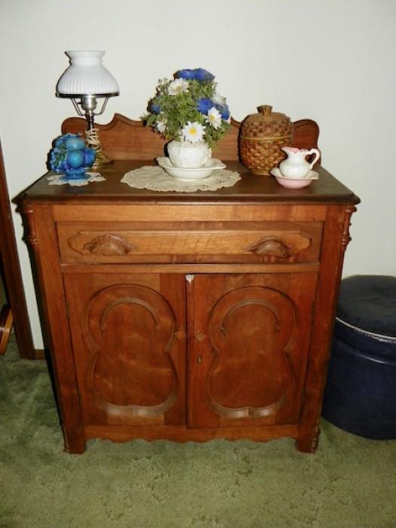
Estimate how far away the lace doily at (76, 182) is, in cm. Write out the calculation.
Edges: (48, 182), (104, 177)
Physical span ≈ 18.8 cm
Apparent span = sqrt((104 - 48)^2 + (182 - 177)^2) = 56 px
Focal length ≈ 420 px
Depth = focal length * physical span / apparent span = 420 * 18.8 / 56 = 141.0 cm
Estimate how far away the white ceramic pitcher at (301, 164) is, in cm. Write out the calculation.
Edges: (280, 162), (316, 162)
Physical span ≈ 11.5 cm
Apparent span = 316 - 280 = 36 px
Depth = focal length * physical span / apparent span = 420 * 11.5 / 36 = 134.2 cm
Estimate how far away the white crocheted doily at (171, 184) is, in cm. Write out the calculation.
Edges: (122, 177), (237, 182)
Physical span ≈ 38.2 cm
Apparent span = sqrt((237 - 122)^2 + (182 - 177)^2) = 115 px
Depth = focal length * physical span / apparent span = 420 * 38.2 / 115 = 139.5 cm
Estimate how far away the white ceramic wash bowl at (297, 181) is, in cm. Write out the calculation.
Edges: (271, 173), (318, 177)
Physical span ≈ 15.4 cm
Apparent span = sqrt((318 - 271)^2 + (177 - 173)^2) = 47 px
Depth = focal length * physical span / apparent span = 420 * 15.4 / 47 = 137.6 cm
